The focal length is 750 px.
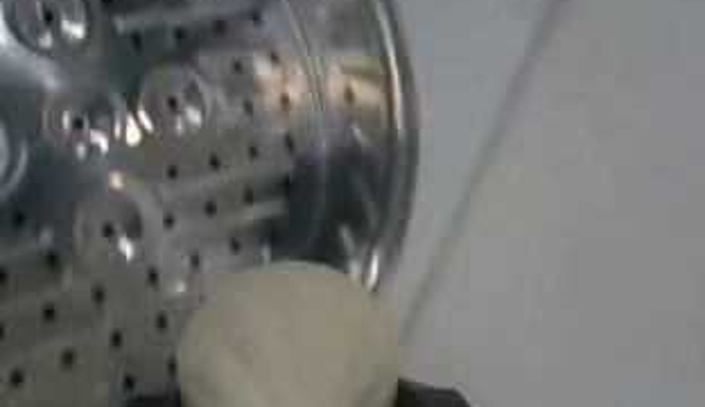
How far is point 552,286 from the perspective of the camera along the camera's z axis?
0.589 metres

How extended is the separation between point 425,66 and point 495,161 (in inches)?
4.38

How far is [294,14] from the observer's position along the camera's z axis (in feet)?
1.303

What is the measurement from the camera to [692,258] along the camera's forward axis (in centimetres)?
53.0

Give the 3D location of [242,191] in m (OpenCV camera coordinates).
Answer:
(-0.058, -0.006, 0.387)

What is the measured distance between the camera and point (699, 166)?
0.573 metres

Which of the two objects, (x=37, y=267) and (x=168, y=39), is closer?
(x=37, y=267)

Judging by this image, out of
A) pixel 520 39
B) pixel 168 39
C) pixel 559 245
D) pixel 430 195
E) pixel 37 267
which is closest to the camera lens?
pixel 37 267

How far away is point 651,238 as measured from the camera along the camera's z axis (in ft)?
1.837

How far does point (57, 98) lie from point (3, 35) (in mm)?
37

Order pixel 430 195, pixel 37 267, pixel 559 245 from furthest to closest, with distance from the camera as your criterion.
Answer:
pixel 430 195
pixel 559 245
pixel 37 267

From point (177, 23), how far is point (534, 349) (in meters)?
0.352

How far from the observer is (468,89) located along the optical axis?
71.5cm

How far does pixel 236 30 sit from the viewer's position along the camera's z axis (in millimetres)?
394

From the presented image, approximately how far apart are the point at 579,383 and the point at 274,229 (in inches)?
10.18

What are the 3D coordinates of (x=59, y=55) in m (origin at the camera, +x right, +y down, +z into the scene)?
(-0.140, -0.071, 0.344)

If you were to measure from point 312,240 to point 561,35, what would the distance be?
1.568 feet

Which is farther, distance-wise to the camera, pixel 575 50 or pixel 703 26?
pixel 575 50

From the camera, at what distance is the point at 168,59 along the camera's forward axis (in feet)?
1.229

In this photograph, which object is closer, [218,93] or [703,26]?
[218,93]

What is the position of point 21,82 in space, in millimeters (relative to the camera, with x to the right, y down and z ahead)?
(-154, -56, 332)

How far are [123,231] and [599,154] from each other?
1.398 ft

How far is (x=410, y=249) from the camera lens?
0.655m
